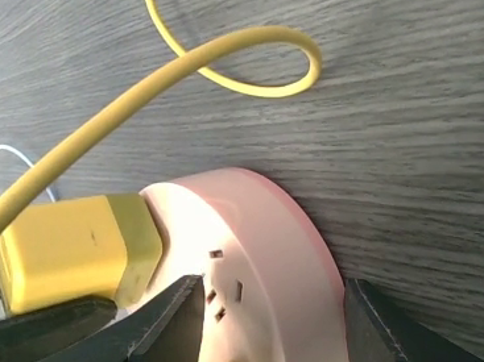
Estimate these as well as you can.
In an upside-down mirrored copy of this picture, flipped only top to bottom, which half holds the yellow charger block at x=90, y=245: left or right?
Left
If the two objects switched spots, which would shift left in the camera's view, the socket at x=231, y=228 or the yellow charger block at x=90, y=245?
The socket
